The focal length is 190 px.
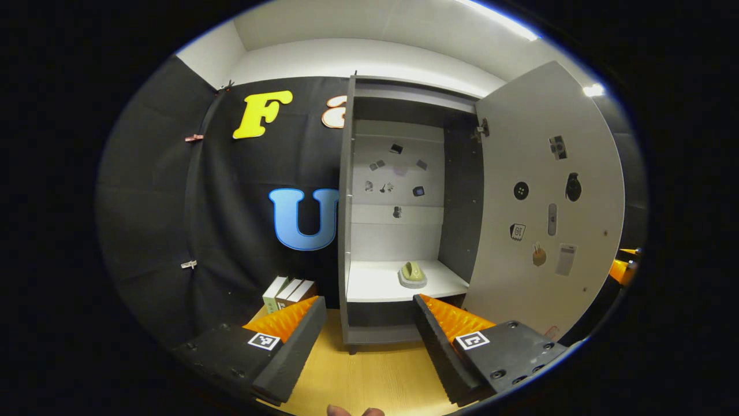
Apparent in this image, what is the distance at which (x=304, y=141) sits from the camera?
2.479ft

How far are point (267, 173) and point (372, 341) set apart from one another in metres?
0.841

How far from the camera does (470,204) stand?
50.7 cm

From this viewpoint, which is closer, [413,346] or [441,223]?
[413,346]

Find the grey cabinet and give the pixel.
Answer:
(347,231)

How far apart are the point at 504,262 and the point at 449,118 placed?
531 millimetres

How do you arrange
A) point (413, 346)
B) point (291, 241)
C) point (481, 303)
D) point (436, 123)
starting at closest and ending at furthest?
point (481, 303)
point (413, 346)
point (436, 123)
point (291, 241)

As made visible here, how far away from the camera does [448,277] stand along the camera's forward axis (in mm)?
528

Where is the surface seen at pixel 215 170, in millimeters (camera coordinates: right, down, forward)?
(-721, -216, 628)

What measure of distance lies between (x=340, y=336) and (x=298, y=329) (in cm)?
66.7

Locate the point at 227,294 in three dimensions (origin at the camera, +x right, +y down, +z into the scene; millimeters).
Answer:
(-745, 504, 665)

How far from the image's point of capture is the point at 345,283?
0.394 m

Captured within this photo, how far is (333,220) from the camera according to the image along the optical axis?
2.626 ft

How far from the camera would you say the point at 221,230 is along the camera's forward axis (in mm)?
659

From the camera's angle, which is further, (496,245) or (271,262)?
(271,262)

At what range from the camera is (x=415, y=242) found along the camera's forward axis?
711mm

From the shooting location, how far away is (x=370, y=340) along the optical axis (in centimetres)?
42.3

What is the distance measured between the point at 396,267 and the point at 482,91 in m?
1.422
